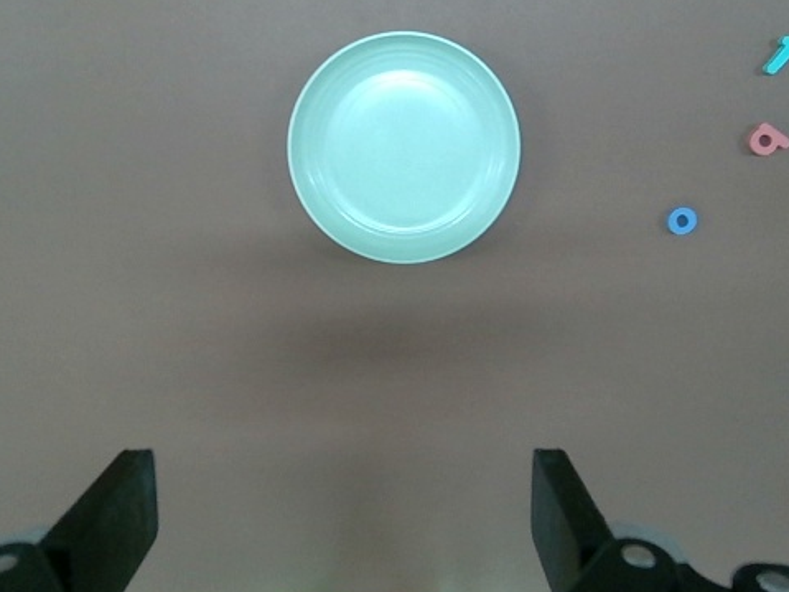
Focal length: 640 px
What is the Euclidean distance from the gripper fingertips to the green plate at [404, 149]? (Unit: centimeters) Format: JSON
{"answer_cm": 41.8}
